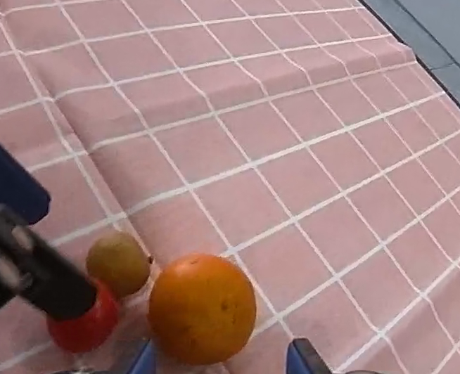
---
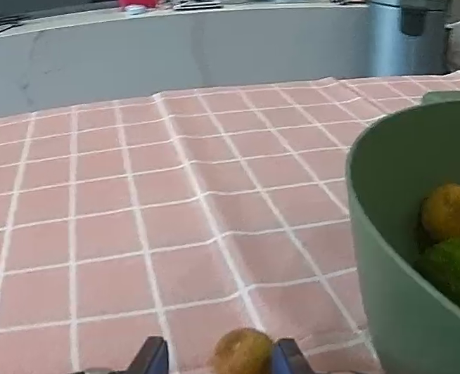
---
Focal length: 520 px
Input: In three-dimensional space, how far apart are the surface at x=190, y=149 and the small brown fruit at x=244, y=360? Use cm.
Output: 22
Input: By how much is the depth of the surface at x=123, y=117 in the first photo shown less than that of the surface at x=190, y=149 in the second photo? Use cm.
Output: 10
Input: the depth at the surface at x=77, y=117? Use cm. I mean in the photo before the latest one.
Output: 26
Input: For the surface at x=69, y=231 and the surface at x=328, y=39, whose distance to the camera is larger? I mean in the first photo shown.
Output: surface at x=328, y=39
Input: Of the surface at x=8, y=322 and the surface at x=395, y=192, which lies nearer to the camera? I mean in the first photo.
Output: surface at x=8, y=322
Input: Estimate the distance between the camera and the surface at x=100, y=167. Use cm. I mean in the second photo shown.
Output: 35
